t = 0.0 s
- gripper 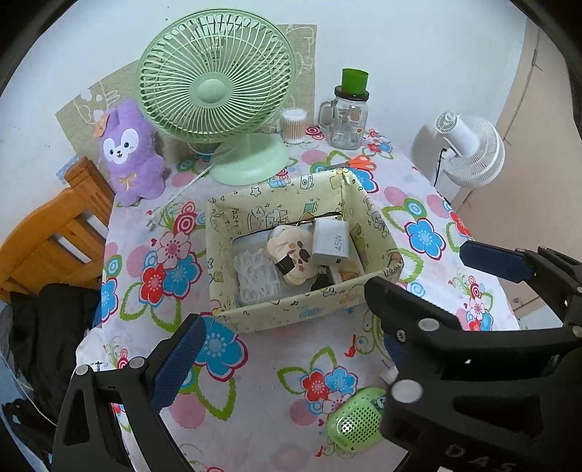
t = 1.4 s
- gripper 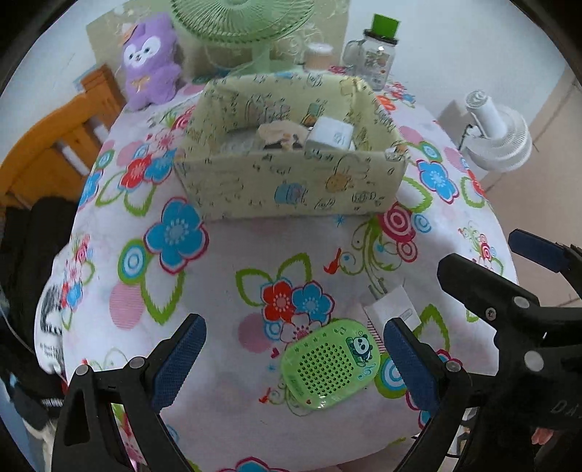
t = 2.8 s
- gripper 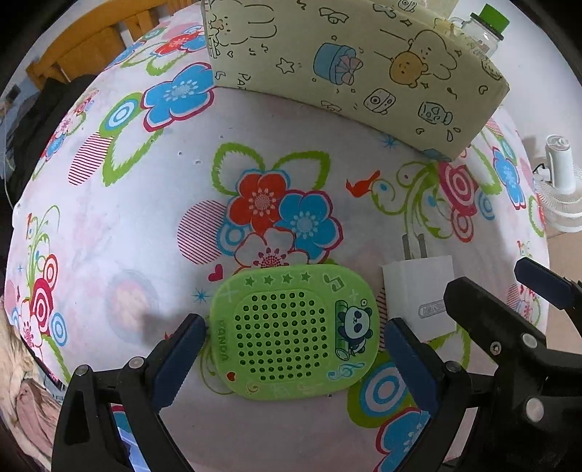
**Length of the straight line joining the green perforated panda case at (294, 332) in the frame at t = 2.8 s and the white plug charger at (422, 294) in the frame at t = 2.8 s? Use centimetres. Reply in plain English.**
Around 7.1 cm.

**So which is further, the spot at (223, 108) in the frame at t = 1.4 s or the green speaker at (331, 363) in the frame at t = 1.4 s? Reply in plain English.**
It's the spot at (223, 108) in the frame at t = 1.4 s.

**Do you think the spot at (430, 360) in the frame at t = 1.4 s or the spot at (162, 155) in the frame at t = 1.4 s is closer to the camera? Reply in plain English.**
Should be the spot at (430, 360) in the frame at t = 1.4 s.

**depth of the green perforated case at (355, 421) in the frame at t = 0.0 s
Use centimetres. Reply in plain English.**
20.9 cm.

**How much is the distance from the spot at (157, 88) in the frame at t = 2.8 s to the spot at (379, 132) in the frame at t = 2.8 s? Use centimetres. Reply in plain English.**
Estimated: 21.2 cm.

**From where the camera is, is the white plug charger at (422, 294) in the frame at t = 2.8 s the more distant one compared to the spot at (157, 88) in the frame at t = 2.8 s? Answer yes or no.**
no

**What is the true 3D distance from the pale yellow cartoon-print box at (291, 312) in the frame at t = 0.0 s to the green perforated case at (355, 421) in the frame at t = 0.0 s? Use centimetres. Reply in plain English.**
That's roughly 16.7 cm.

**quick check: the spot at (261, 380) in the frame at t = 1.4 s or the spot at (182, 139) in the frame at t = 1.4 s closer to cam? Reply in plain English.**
I'd say the spot at (182, 139) in the frame at t = 1.4 s.

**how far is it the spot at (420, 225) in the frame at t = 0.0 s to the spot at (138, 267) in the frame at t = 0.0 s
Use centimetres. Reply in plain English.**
Best guess: 51.5 cm.

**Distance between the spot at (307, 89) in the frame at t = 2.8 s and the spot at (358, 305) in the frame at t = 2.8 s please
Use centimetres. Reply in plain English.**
About 14.9 cm, straight-line.

